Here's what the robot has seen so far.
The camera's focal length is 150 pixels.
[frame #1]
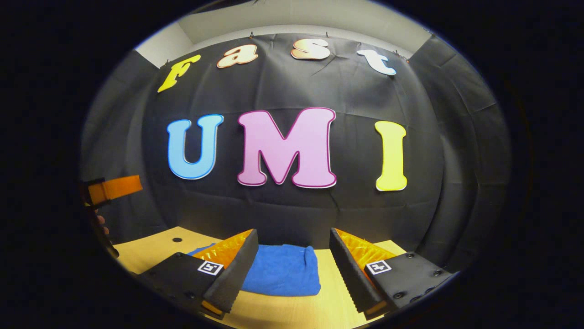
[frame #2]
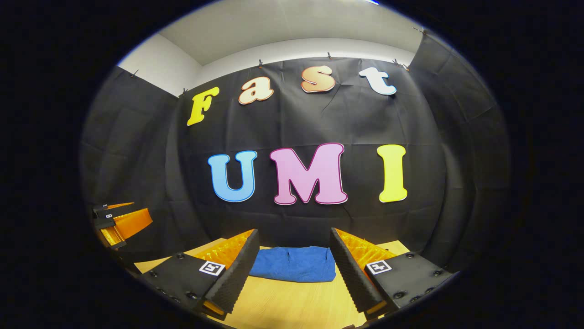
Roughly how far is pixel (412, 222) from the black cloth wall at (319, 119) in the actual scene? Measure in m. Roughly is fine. 0.79
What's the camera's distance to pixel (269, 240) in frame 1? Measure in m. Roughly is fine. 0.52
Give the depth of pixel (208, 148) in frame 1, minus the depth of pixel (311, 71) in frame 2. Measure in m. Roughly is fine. -0.26
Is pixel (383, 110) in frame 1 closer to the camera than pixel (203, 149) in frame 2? Yes
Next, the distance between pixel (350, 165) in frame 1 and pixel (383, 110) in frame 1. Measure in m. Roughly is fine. 0.31
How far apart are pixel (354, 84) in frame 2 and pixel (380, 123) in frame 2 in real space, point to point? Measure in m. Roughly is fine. 0.32
